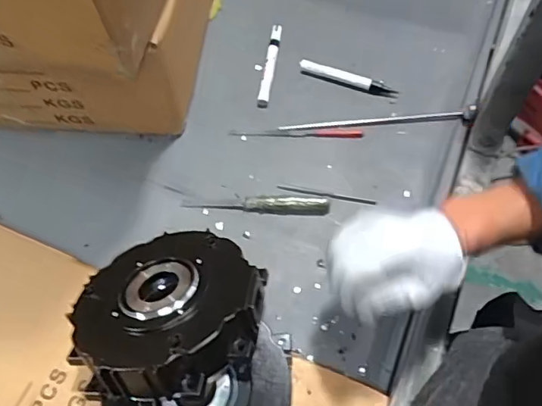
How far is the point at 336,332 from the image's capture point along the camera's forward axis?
20.55 inches

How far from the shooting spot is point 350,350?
51.3 centimetres

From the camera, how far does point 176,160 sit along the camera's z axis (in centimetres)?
62.5

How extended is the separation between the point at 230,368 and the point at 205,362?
0.138ft

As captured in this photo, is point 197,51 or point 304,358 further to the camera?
point 197,51

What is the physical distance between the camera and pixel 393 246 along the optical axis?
393 mm

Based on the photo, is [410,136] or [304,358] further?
[410,136]

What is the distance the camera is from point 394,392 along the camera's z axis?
48.8 centimetres

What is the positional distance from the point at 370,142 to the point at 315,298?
220 millimetres

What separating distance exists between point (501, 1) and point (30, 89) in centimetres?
69.5

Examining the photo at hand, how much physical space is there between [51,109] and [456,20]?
59.7cm

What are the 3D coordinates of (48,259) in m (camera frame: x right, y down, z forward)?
(-0.250, 0.064, 0.558)

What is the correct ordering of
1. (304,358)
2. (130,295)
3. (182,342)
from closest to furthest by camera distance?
1. (182,342)
2. (130,295)
3. (304,358)

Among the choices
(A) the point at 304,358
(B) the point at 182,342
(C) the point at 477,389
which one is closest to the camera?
(C) the point at 477,389

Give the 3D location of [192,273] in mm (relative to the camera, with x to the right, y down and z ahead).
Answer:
(-75, 67, 472)

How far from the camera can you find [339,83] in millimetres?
679

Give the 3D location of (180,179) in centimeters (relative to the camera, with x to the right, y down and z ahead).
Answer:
(-11.3, -2.9, 61.6)

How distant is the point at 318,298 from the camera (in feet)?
1.779

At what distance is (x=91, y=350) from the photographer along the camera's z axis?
419mm

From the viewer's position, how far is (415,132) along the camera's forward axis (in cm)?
64.7

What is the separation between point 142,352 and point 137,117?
305 mm

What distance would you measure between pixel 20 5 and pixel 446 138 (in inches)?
20.16
